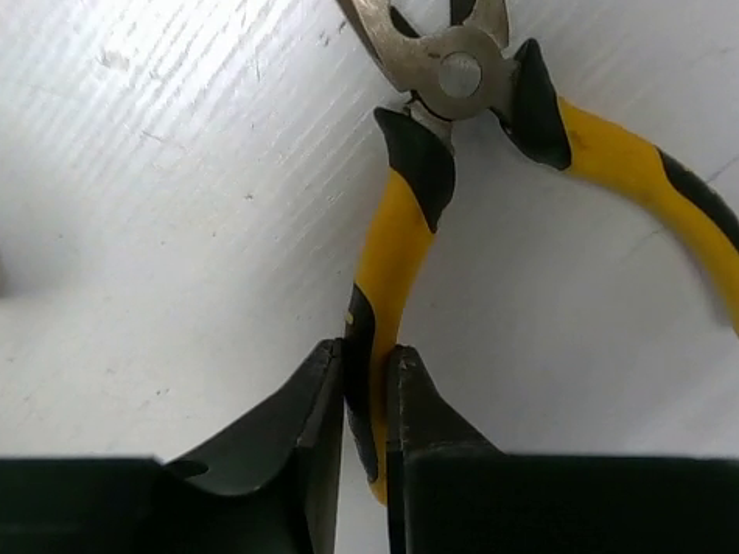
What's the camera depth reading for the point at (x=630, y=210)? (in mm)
Somewhere near 153 mm.
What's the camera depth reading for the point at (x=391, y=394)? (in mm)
Somewhere near 114 mm.
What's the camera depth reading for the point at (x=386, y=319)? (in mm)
Somewhere near 140 mm.
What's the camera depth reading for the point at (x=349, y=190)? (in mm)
Somewhere near 149 mm.
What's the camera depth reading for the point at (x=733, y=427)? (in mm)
Somewhere near 182 mm.
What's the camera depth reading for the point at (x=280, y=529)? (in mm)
Somewhere near 66 mm.
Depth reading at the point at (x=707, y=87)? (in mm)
142 mm.
